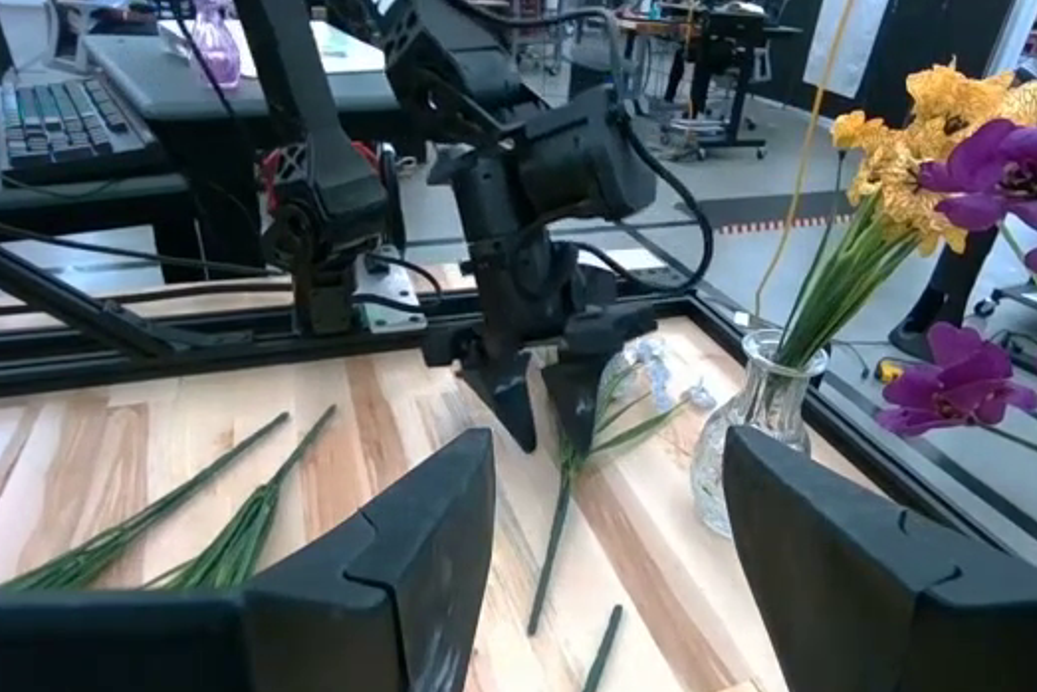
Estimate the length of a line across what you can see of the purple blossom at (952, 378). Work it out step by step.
True size ≈ 2.7 cm
Endpoints: (944, 325), (959, 425)
Apparent size = √((959 - 944)² + (425 - 325)²) = 101 px
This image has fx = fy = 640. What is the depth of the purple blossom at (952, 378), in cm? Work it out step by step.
Depth = focal length × true size / apparent size = 640 × 2.7 / 101 = 17.1 cm
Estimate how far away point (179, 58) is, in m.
0.926
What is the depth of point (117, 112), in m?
0.836
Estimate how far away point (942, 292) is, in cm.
242.6
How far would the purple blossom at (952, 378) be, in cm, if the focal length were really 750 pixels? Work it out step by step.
Depth = focal length × true size / apparent size = 750 × 2.7 / 101 = 20.0 cm
